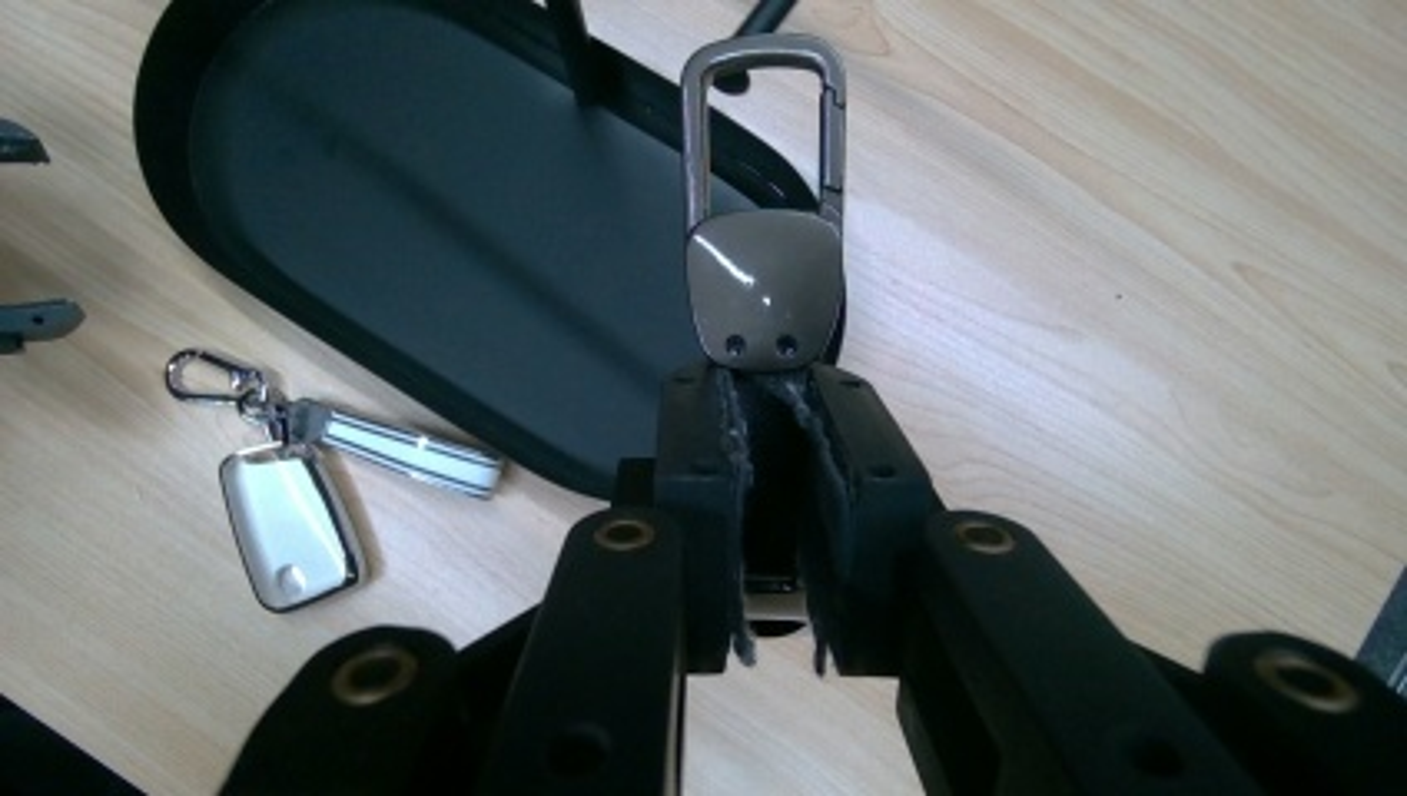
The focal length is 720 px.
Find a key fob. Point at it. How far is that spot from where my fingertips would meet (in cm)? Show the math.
Where the fingertips would meet: at (759, 439), depth ~ 11.2 cm
Key fob: at (300, 552), depth ~ 28.0 cm
Ahead = object depth - fingertip depth = 28.0 - 11.2 = 16.8 cm
Right of the fingertips ~ -16.6 cm
Down from the fingertips ~ 5.4 cm
Distance = sqrt(ahead**2 + right**2 + down**2) = sqrt(16.8**2 + (-16.6)**2 + 5.4**2) = 24.2 cm
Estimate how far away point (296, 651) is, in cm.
28.9
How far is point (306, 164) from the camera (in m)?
0.302
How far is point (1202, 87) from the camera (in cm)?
31.0
